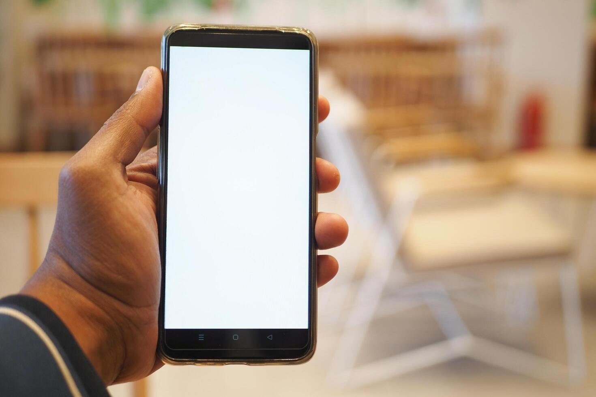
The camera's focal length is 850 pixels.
Prompt: Can u tell how long the smartphone is
[centimetres] Reply in plain English.
Response: Around 16.3cm long.

Prompt: How broad is the phone case? [centimetres] Reply in plain English.
Response: 7.5cm or so.

Prompt: Determine the physical width of the smartphone. [centimetres] Reply in plain English.
Response: Around 7.5cm across.

Prompt: how far away is the phone case from the camera in this shot
[centimetres] Reply in plain English.
Response: Roughly 41.8cm.

Prompt: Please tell me the depth of the smartphone as seen from the camera. [centimetres] Reply in plain English.
Response: Roughly 41.0cm from the viewpoint.

Prompt: What is the maximum extent of the phone case? [centimetres] Reply in plain English.
Response: About 16.2cm, I think.

